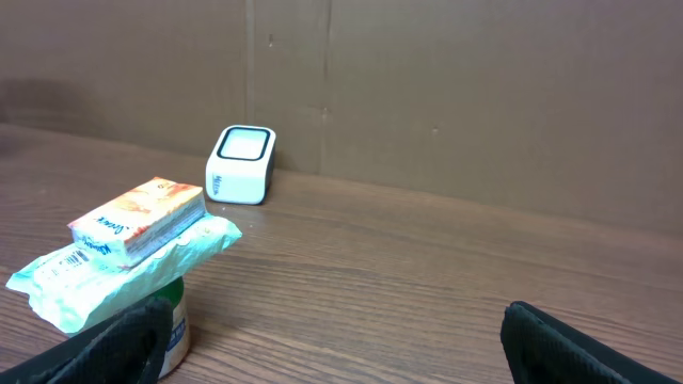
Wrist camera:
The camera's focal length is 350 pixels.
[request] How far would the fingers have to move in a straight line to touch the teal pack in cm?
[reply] about 19.2 cm
